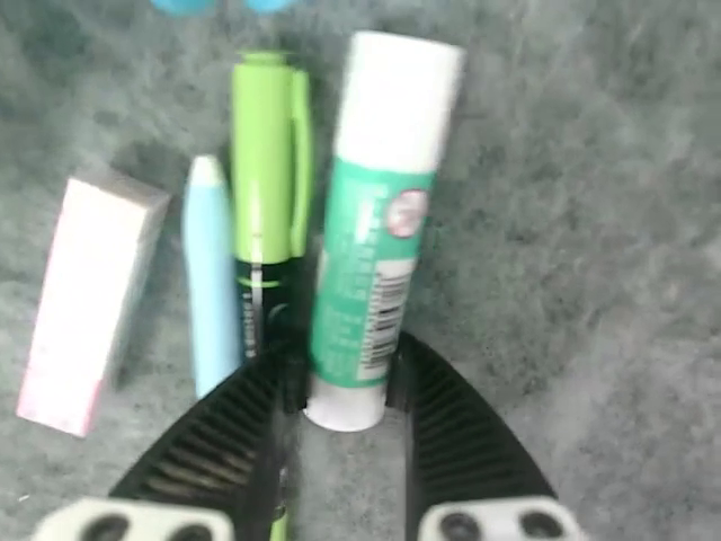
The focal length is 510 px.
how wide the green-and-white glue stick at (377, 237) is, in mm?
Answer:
roughly 21 millimeters
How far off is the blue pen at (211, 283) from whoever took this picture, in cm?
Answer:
roughly 11.1 centimeters
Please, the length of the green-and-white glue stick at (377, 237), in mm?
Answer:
roughly 85 millimeters
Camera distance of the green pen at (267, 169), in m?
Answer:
roughly 0.102 meters
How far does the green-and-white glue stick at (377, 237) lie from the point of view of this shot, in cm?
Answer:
roughly 10.2 centimeters
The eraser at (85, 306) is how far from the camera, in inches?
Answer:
roughly 4.3 inches
